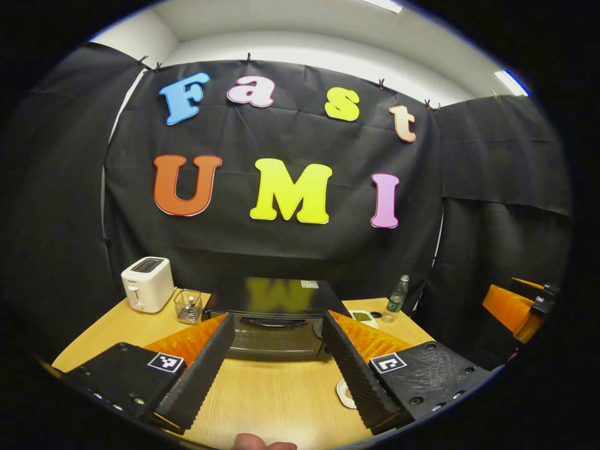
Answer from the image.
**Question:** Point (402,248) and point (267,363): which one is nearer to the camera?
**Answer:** point (267,363)

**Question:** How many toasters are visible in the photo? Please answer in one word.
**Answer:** One

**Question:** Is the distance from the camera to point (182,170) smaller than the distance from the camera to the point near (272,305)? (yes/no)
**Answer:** no

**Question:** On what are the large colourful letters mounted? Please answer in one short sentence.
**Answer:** The letters are mounted on a black curtain.

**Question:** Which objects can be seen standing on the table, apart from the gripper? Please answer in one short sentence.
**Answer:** A white toaster, a clear container, a dark oven-like appliance and a bottle can be seen.

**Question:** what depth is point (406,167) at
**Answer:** 83.3 centimetres

